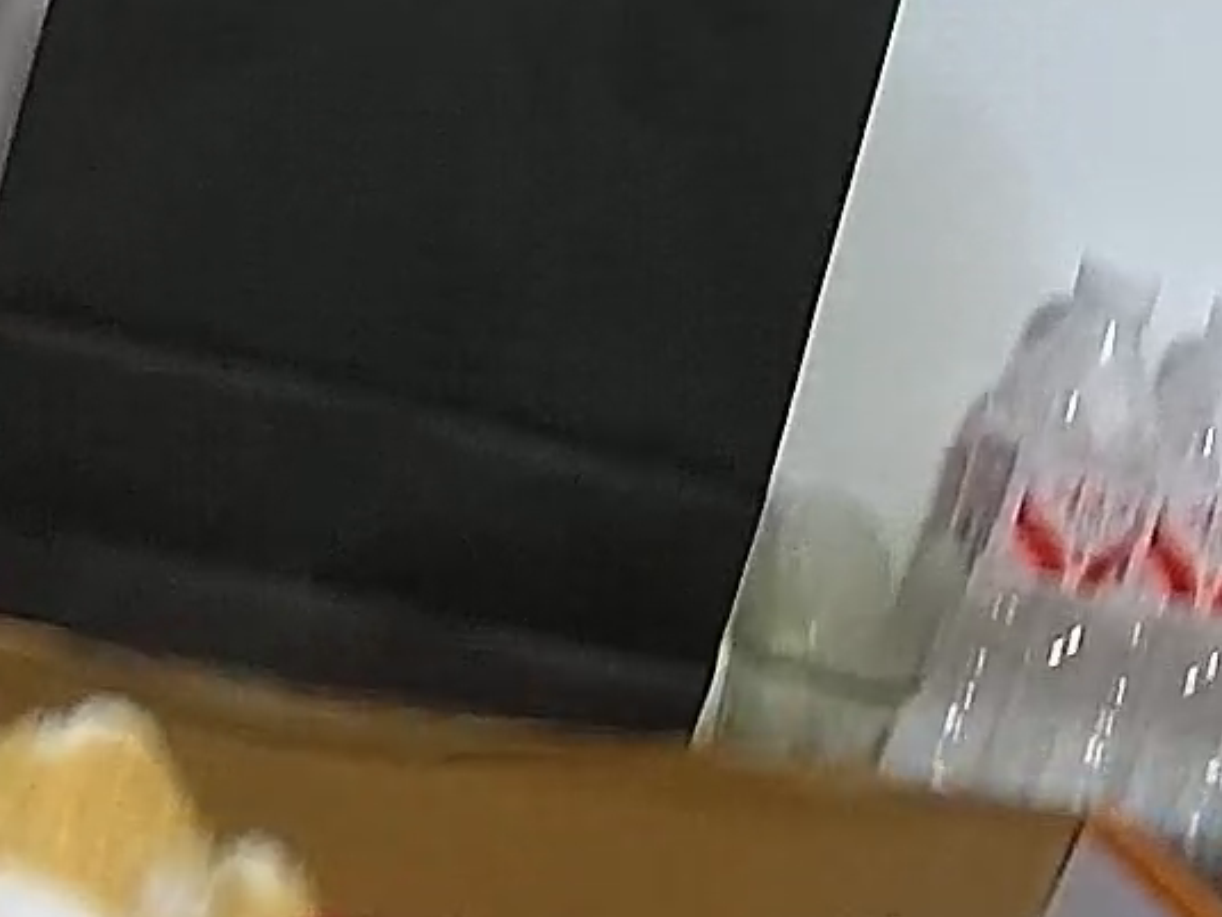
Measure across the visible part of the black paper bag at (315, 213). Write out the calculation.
Real span ≈ 24.8 cm
Edge pixels: (15, 136), (803, 339)
Span in the image = √((803 − 15)² + (339 − 136)²) = 814 px
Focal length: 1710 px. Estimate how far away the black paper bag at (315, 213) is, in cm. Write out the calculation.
Depth = focal length × real span ÷ span in the image = 1710 × 24.8 ÷ 814 = 52.1 cm
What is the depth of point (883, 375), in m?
0.655
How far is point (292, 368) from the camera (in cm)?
50.6
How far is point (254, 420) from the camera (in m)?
0.509
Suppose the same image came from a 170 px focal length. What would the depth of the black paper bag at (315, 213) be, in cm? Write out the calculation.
Depth = focal length × real span ÷ span in the image = 170 × 24.8 ÷ 814 = 5.2 cm
